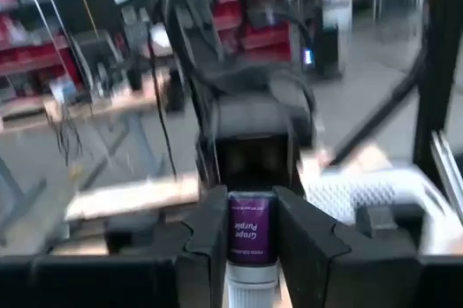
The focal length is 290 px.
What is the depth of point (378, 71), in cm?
366.8
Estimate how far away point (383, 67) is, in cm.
364.3
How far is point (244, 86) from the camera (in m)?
0.216
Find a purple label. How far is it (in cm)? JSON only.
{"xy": [249, 223], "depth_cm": 9.2}
